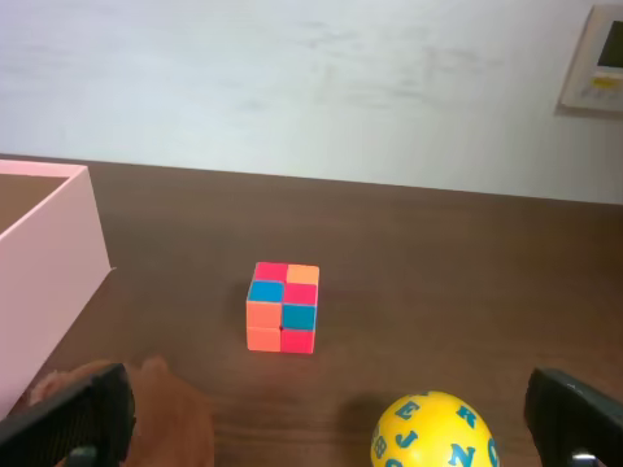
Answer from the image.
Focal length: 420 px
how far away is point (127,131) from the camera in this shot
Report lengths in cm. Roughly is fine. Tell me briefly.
61 centimetres or so.

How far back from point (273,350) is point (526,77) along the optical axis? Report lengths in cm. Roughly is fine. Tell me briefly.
It's 21 centimetres deeper.

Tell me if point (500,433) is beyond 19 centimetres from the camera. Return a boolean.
True

